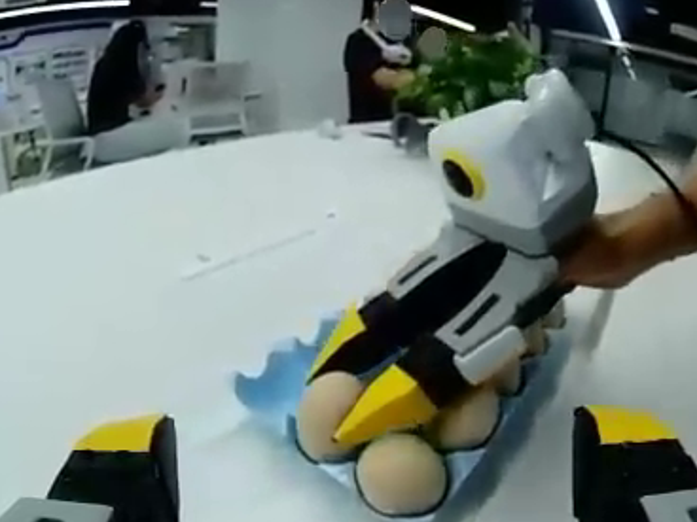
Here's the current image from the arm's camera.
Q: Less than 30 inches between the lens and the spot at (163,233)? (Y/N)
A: Y
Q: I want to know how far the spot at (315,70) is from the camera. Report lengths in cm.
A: 328.0 centimetres
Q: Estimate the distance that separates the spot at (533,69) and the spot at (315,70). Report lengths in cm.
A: 288.8 centimetres
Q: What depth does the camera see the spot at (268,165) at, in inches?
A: 32.0 inches
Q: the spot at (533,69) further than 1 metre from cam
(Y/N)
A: N
